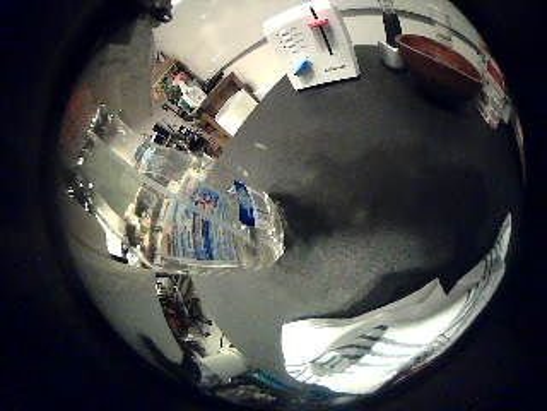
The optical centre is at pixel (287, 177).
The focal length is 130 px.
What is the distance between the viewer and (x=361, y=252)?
4.39 inches

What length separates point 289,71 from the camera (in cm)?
24.1

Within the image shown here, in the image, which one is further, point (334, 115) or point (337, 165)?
point (334, 115)

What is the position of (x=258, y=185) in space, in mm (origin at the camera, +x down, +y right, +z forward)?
(23, -56, 220)

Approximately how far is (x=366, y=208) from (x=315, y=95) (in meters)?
0.25

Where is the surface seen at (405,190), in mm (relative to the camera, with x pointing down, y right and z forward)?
(21, 130, 113)

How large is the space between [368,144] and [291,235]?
0.16 meters

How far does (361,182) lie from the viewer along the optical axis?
0.470 feet

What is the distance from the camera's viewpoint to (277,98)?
0.33 meters

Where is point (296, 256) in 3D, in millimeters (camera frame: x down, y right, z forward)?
(103, 7, 142)

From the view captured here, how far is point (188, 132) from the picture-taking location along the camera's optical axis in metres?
3.24

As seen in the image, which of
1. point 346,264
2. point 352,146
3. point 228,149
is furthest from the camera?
point 228,149

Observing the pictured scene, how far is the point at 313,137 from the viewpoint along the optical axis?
20.7 cm

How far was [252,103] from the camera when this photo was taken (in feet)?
2.56

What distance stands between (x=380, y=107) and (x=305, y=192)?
0.614ft

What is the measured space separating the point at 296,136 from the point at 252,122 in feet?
0.57

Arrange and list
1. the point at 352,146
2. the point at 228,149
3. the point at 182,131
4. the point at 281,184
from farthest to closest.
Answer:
the point at 182,131 → the point at 228,149 → the point at 281,184 → the point at 352,146

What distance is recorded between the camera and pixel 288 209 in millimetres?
174

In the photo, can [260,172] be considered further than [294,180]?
Yes

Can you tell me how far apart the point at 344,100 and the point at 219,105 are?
956mm

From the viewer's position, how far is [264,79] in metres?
0.79

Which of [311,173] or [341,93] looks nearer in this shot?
[311,173]

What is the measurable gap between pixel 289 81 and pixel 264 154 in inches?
10.66
